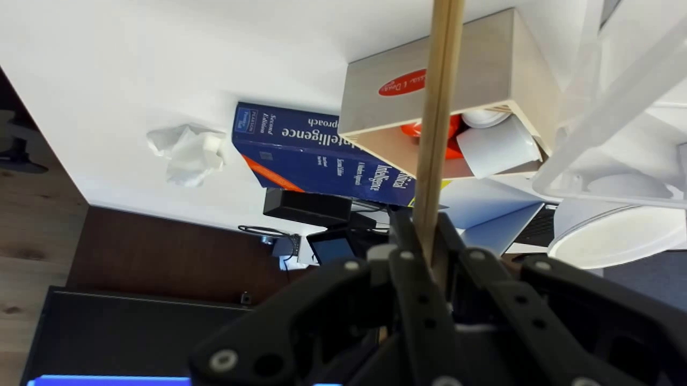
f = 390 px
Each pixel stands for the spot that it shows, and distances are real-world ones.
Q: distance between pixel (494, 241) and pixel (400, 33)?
Looks like 52.6cm.
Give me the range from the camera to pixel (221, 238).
Estimated at 154.1cm.
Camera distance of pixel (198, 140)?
49.3cm, roughly.
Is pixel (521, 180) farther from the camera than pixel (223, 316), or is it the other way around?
Pixel (223, 316) lies farther out.
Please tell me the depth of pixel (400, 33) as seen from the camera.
I'd say 27.0cm.
